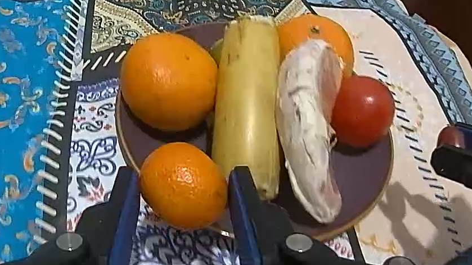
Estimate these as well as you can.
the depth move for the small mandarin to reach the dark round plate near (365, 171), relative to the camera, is farther
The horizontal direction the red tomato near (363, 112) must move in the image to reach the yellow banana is left.
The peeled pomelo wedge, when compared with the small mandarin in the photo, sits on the right.
